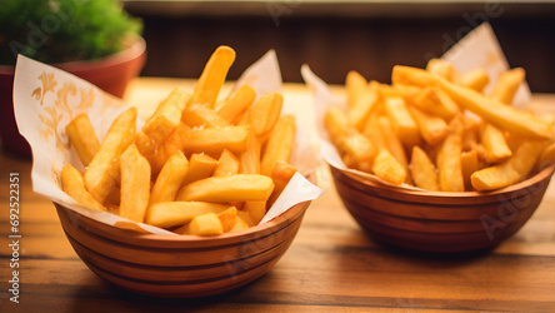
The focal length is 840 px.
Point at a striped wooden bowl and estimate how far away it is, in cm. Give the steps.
Pixel: (180, 254)
Opposite edges: (78, 254), (288, 247)
Apparent size = √((288 − 78)² + (254 − 247)²) = 210 px
Physical size ≈ 12.5 cm
Distance = focal length × physical size / apparent size = 840 × 12.5 / 210 = 50.0 cm
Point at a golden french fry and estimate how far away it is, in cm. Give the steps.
Pixel: (228, 189)
Opposite edges: (178, 193), (273, 185)
Apparent size = √((273 − 178)² + (193 − 185)²) = 95 px
Physical size ≈ 5.7 cm
Distance = focal length × physical size / apparent size = 840 × 5.7 / 95 = 50.4 cm
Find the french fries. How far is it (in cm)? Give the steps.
Pixel: (188, 159)
Opposite edges: (63, 182), (293, 139)
Apparent size = √((293 − 63)² + (182 − 139)²) = 234 px
Physical size ≈ 14.6 cm
Distance = focal length × physical size / apparent size = 840 × 14.6 / 234 = 52.4 cm
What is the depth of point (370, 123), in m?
0.624
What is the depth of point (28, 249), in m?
0.585
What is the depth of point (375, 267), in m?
0.578
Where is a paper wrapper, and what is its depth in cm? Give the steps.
Pixel: (101, 108)
Opposite edges: (16, 120), (316, 155)
Apparent size = √((316 − 16)² + (155 − 120)²) = 302 px
Physical size ≈ 20.1 cm
Distance = focal length × physical size / apparent size = 840 × 20.1 / 302 = 55.9 cm
